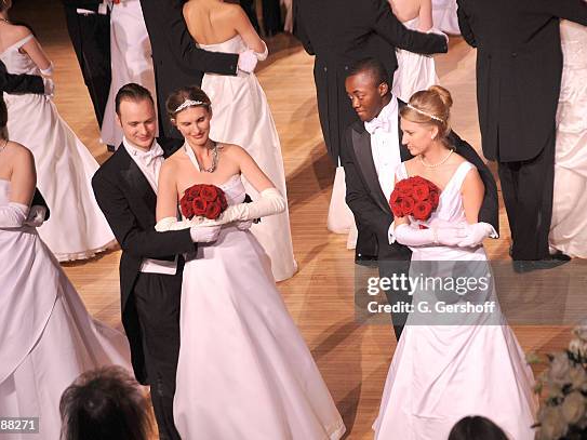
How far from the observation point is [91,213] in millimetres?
15282

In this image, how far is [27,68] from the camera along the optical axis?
14.6 m

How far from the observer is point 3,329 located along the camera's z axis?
35.1ft

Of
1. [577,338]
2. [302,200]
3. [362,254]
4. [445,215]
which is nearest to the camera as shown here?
[577,338]

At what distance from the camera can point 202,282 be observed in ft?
32.5

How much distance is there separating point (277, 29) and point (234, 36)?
11430mm

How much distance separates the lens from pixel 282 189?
1419cm

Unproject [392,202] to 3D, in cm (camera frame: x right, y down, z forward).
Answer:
(40, -7, 973)

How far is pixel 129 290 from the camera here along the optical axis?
10.3 meters

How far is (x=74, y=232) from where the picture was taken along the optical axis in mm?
15095

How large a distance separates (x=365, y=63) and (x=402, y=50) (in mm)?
3466

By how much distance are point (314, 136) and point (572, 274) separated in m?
5.25

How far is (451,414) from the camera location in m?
9.80

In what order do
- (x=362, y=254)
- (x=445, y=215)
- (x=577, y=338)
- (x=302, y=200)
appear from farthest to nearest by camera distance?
1. (x=302, y=200)
2. (x=362, y=254)
3. (x=445, y=215)
4. (x=577, y=338)

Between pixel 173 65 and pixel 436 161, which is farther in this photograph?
pixel 173 65

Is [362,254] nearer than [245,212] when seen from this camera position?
No

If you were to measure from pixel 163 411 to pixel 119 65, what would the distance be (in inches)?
281

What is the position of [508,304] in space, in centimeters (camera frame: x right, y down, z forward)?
(117, 46, 1313)

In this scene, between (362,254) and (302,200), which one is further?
(302,200)

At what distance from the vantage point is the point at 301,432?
1029 cm

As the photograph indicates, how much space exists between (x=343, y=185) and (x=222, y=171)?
16.1ft

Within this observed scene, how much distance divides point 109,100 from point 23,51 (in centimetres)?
346

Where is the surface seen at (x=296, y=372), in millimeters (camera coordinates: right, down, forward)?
(14, 656, 10414)
